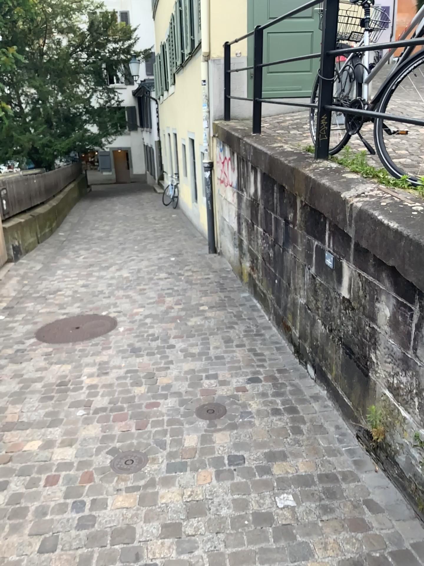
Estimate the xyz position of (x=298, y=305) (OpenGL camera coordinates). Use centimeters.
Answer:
(63, -20, -340)

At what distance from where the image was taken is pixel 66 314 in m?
4.80

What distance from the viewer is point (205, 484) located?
2.21 metres

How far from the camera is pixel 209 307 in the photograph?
188 inches

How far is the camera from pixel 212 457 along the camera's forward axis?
241cm

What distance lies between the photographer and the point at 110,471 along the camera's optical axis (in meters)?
2.36

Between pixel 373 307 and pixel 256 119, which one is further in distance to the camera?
pixel 256 119

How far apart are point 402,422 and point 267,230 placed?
2.34 metres

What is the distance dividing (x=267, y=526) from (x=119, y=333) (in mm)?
2561

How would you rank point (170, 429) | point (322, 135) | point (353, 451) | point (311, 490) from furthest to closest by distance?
1. point (322, 135)
2. point (170, 429)
3. point (353, 451)
4. point (311, 490)

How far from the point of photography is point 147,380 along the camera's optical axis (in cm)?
331

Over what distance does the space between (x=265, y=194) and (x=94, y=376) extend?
2.06 metres

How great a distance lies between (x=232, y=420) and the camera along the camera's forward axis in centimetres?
274

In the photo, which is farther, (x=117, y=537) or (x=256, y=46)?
(x=256, y=46)

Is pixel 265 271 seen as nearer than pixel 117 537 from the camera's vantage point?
No

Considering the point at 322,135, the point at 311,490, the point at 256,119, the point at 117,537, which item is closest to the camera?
the point at 117,537

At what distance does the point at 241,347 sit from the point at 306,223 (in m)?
1.22

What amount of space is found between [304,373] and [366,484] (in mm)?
1151

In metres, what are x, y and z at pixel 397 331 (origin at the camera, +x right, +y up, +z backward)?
(0.79, -0.23, -2.01)

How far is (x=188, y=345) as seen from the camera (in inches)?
153

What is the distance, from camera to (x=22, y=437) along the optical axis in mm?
2713

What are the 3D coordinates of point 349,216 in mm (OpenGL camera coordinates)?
(632, 275, -2170)

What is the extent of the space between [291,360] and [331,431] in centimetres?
94
